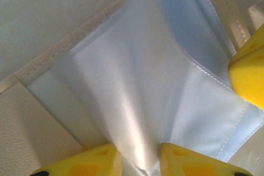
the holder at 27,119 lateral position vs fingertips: 5 centimetres left.
